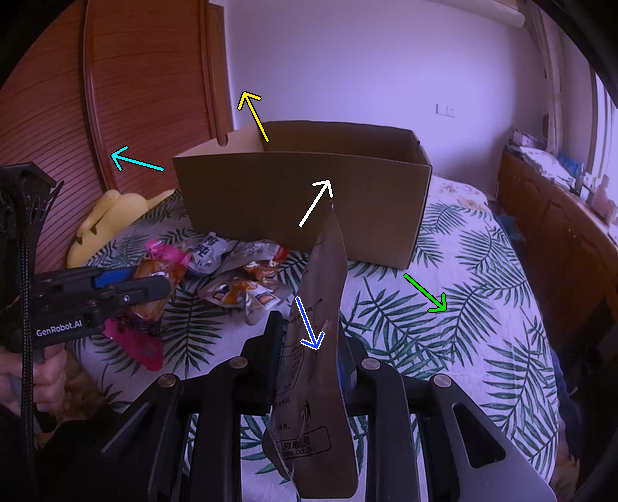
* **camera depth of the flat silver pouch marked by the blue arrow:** 7.7 cm
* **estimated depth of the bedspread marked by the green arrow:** 20.3 cm
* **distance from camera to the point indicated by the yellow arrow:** 180.7 cm
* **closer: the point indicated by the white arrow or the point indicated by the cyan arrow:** the point indicated by the white arrow
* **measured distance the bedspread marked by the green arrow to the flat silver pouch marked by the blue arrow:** 18.7 cm
